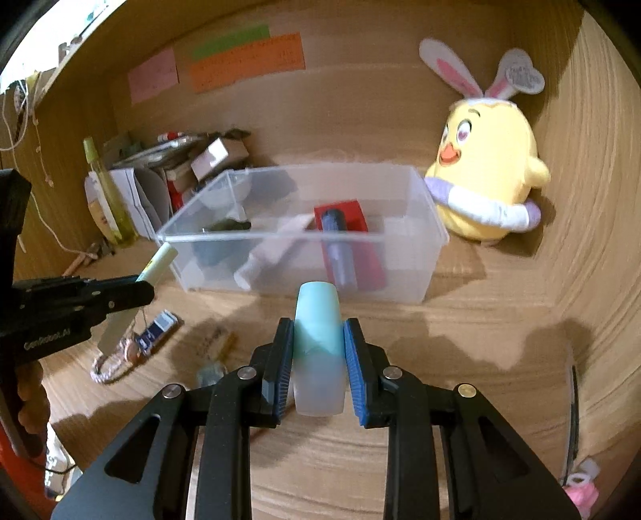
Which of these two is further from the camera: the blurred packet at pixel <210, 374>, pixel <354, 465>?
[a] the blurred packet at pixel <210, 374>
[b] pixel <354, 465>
[a]

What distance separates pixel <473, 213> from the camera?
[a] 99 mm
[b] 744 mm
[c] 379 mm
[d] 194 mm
[d]

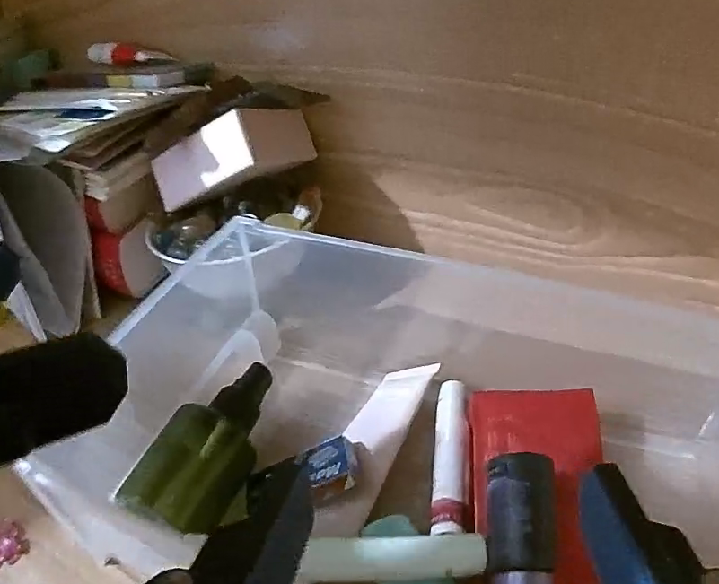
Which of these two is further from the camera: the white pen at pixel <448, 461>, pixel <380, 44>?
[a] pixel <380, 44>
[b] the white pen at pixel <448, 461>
[a]

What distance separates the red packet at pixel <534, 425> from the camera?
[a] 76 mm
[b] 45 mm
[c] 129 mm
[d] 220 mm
[d]

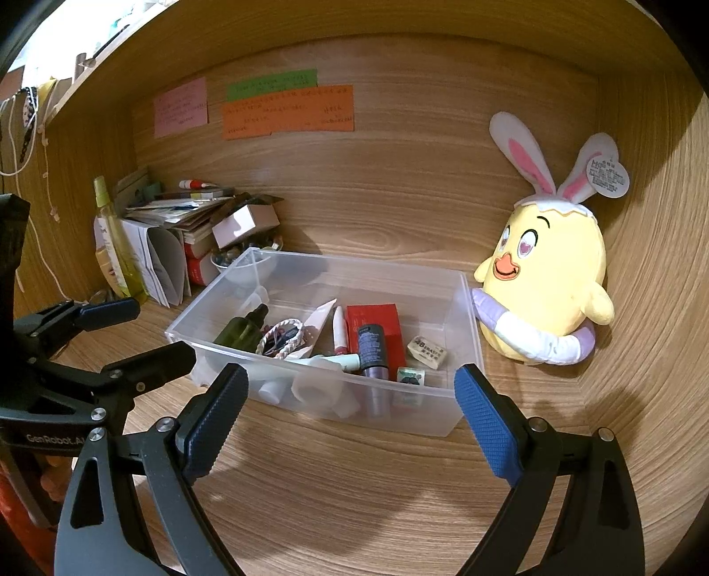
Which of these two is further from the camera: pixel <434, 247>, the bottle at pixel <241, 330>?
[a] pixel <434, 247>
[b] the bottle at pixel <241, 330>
[a]

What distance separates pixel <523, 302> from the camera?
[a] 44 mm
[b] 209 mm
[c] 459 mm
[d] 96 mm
[b]

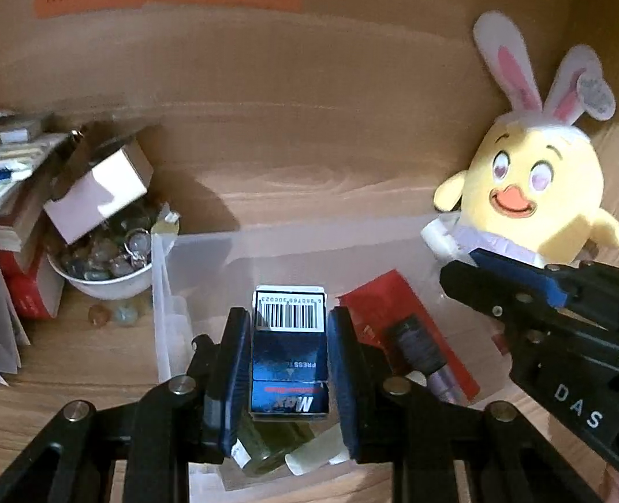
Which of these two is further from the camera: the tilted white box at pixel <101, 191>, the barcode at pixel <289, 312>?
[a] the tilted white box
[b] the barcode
[a]

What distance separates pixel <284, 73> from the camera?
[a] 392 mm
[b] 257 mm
[b]

